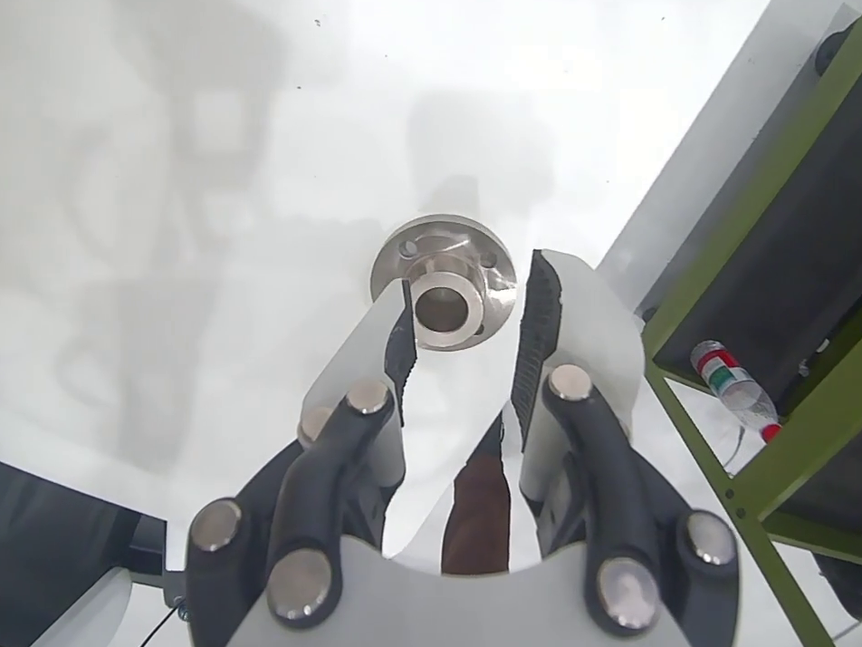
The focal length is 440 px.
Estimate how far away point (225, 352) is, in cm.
18.6
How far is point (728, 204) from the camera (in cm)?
76.6
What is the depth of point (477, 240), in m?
0.15
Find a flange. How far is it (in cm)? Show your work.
Position in the image: (439, 241)
Endpoints: (396, 230), (497, 331)
Size in pixels = sqrt((497 - 396)**2 + (331 - 230)**2) = 143 px
True size ~ 5.4 cm
Distance = focal length * true size / size in pixels = 440 * 5.4 / 143 = 16.6 cm
